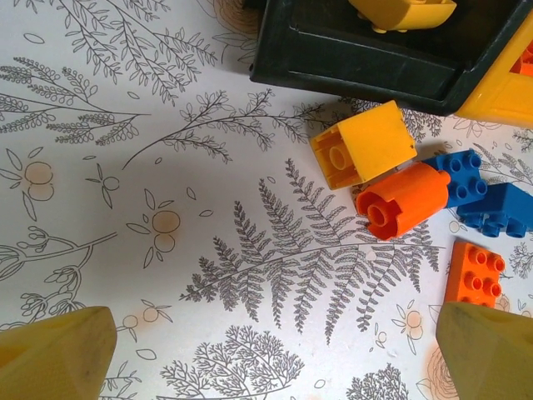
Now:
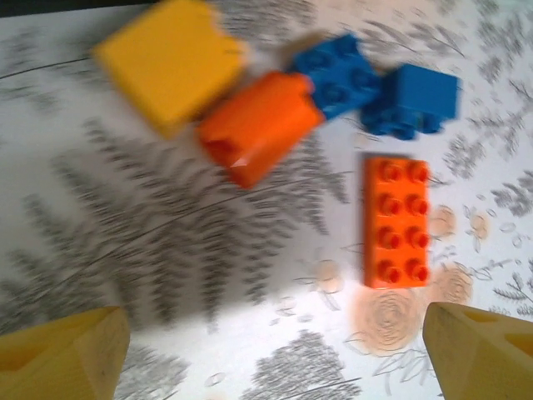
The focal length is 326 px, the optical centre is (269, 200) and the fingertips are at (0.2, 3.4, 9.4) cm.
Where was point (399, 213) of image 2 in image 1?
[478, 290]
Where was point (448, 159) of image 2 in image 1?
[512, 259]
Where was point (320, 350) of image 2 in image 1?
[396, 384]
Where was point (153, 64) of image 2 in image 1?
[366, 141]
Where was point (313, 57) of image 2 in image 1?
[450, 161]
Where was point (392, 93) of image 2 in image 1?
[498, 200]
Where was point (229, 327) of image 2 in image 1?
[339, 343]
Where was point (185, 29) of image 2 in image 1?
[389, 124]
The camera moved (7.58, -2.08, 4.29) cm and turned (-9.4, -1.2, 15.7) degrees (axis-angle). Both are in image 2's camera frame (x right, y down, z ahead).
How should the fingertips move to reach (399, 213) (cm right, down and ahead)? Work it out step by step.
Same point in image 1: (478, 290)
Lens distortion: small
Without the rotation = (478, 290) rotated by (9.4, 1.2, -15.7) degrees = (493, 176)
Disparity in x = 493 - 399 = 94 px
Pixels from centre = 493 - 269 = 224 px
Depth = (focal length × move right - pixels from centre × move ahead) / disparity = (326 × 7.58 - 224 × 4.29) / 94 = (2471.08 - 960.96) / 94 = 1510.12 / 94 = 16.1 cm
Right of the camera = (x - centre x) × depth / focal length = (399 - 269) × 16.1 / 326 = 6.4 cm
Down from the camera = (y - centre y) × depth / focal length = (213 - 200) × 16.1 / 326 = 0.6 cm
From the fingertips = (right, down, depth) - fingertips = (6.4, 0.6, 16.1) - (0.2, 3.4, 9.4) = (6.2, -2.8, 6.7) cm
Would the fingertips close on that exact spot? no
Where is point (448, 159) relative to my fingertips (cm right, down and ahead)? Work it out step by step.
Same point in image 1: (512, 259)
Lens distortion: small
Without the rotation = (512, 259) rotated by (9.4, 1.2, -15.7) degrees = (523, 136)
Disparity in x = 523 - 448 = 75 px
Pixels from centre = 523 - 269 = 254 px
Depth = (focal length × move right - pixels from centre × move ahead) / disparity = (326 × 7.58 - 254 × 4.29) / 75 = (2471.08 - 1089.66) / 75 = 1381.42 / 75 = 18.4 cm
Right of the camera = (x - centre x) × depth / focal length = (448 - 269) × 18.4 / 326 = 10.1 cm
Down from the camera = (y - centre y) × depth / focal length = (159 - 200) × 18.4 / 326 = -2.3 cm
From the fingertips = (right, down, depth) - fingertips = (10.1, -2.3, 18.4) - (0.2, 3.4, 9.4) = (9.9, -5.7, 9.0) cm
Would the fingertips close on that exact spot? no
